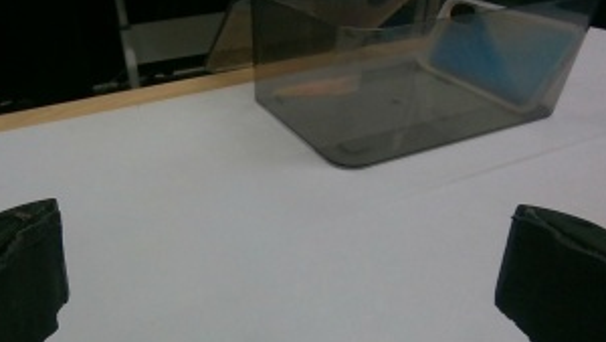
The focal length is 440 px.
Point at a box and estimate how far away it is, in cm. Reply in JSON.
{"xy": [415, 57], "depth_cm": 28.3}
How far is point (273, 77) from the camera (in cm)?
37.4
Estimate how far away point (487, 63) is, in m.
0.31
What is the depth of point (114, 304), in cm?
22.5
